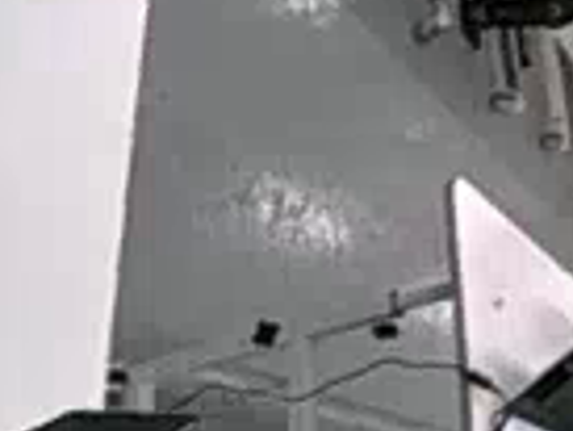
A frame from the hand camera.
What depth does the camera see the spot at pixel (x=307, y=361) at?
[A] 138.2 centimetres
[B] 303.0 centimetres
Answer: [A] 138.2 centimetres
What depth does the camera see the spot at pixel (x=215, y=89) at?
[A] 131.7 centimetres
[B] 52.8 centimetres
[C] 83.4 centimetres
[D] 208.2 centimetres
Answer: [D] 208.2 centimetres
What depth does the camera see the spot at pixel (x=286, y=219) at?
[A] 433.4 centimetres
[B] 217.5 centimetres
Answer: [B] 217.5 centimetres
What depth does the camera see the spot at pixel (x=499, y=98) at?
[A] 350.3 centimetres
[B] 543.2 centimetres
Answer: [A] 350.3 centimetres
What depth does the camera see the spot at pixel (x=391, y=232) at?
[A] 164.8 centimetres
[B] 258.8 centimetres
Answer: [B] 258.8 centimetres
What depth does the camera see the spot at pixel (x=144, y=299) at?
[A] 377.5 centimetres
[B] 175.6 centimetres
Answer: [B] 175.6 centimetres
